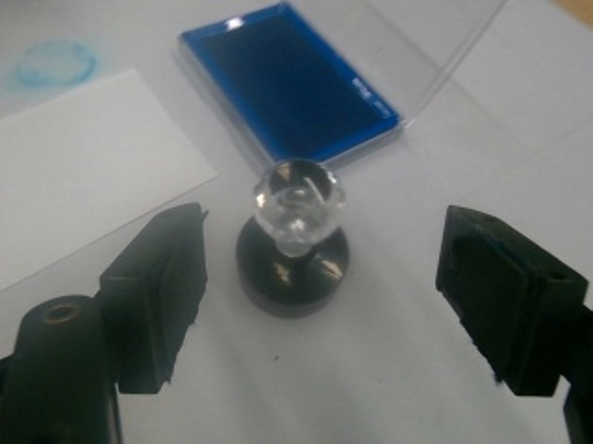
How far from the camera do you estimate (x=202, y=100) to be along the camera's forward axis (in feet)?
0.85

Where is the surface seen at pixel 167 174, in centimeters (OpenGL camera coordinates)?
(-7.3, 2.7, -22.7)

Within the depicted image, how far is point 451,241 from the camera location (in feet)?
0.32

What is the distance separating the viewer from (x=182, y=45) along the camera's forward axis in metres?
0.27

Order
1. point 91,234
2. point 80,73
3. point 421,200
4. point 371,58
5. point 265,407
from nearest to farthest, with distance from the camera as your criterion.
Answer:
point 265,407, point 91,234, point 421,200, point 80,73, point 371,58

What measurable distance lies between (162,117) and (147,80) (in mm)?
35

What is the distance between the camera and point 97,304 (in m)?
0.07

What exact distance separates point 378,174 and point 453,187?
0.150ft

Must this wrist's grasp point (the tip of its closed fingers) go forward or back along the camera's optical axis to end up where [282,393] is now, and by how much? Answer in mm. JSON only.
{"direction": "forward", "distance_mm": 65}

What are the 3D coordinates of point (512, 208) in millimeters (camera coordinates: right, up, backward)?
(129, 8, -241)

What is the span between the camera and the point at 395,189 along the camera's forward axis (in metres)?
0.24

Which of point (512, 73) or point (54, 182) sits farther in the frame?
point (512, 73)

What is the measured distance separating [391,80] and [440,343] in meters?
0.18

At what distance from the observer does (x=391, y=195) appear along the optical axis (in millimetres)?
236

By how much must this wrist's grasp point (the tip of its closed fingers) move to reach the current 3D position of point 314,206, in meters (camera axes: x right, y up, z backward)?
(-0.001, 0.012, -0.036)

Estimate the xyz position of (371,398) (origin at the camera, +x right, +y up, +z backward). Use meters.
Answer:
(0.033, -0.079, -0.180)

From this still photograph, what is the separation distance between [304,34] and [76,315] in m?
0.26

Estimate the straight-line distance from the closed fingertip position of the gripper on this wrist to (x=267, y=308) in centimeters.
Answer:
9.2

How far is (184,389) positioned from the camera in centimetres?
17.4

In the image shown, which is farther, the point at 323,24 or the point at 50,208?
the point at 323,24

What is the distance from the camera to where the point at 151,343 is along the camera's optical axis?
7.1 centimetres

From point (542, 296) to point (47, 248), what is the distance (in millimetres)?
210

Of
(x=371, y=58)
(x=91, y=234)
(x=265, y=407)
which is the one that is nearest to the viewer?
(x=265, y=407)

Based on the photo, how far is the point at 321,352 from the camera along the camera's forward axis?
0.616ft

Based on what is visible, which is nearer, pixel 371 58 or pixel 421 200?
pixel 421 200

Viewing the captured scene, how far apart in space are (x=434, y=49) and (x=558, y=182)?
0.13 metres

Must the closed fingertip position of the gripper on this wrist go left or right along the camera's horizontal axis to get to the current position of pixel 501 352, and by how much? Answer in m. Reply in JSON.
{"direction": "right", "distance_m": 0.033}
